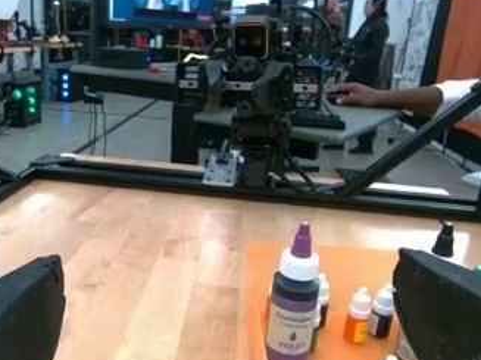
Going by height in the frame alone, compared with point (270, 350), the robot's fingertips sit higher.
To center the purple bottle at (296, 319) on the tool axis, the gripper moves 7.4 centimetres right and 16.1 centimetres down.
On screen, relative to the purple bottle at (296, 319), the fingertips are higher.
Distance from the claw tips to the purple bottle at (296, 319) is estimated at 26.7 centimetres.
